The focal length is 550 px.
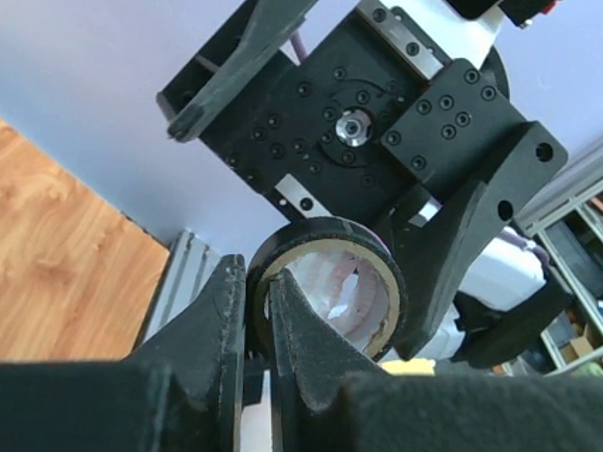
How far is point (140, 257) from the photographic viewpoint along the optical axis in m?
0.69

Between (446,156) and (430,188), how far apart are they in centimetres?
1.5

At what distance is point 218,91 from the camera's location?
15.8 cm

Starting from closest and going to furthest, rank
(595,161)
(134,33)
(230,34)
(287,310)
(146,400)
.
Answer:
(146,400), (287,310), (230,34), (134,33), (595,161)

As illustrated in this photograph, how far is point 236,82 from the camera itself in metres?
0.17

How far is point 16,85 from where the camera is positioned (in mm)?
695

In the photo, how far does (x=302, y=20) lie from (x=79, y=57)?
0.57 m

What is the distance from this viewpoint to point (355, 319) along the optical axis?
15.1cm

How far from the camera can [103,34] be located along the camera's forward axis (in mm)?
665

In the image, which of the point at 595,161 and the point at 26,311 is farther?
the point at 595,161

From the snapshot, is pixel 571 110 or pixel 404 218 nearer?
pixel 404 218

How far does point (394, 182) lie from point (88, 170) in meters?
0.62

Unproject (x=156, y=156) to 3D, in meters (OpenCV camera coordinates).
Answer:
(-0.203, -0.097, 0.754)

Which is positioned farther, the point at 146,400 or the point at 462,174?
the point at 462,174

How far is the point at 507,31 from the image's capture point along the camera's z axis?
2.107 feet

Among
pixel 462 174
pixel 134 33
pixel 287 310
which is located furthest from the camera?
pixel 134 33

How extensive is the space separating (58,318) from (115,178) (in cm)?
28.3

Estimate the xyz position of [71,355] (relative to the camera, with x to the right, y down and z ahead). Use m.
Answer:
(-0.223, 0.125, 0.522)

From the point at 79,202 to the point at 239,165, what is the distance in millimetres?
497

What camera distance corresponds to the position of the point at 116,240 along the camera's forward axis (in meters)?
0.68

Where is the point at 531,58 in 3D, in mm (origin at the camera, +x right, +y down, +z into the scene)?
(271, -198, 661)

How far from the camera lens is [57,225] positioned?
611 mm

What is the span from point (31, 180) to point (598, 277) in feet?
15.02
